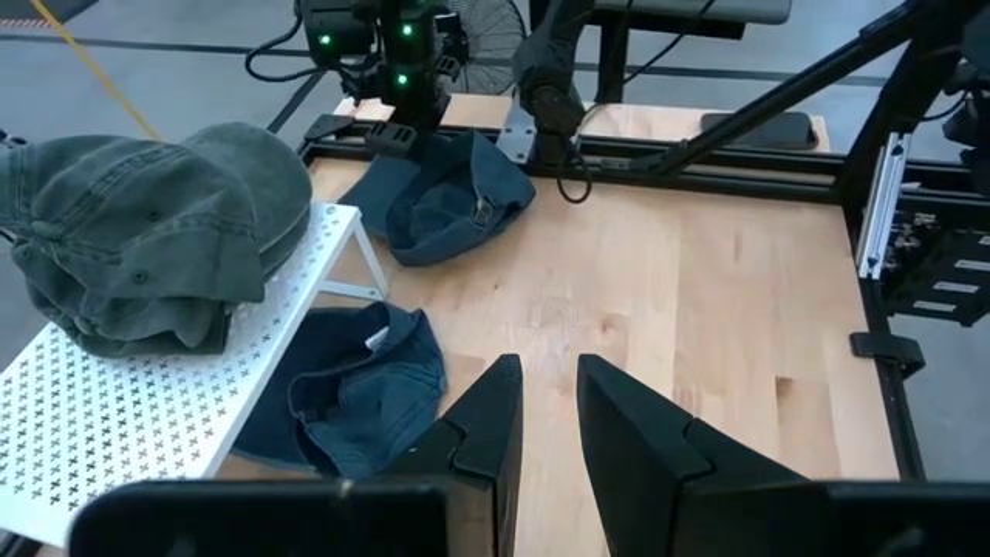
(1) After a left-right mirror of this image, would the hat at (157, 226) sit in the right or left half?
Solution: right
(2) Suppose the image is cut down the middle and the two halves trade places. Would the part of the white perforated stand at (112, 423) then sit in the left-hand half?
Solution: no
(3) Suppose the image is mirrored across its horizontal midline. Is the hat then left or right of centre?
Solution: left
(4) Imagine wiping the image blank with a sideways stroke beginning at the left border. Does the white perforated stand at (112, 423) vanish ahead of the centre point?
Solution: yes
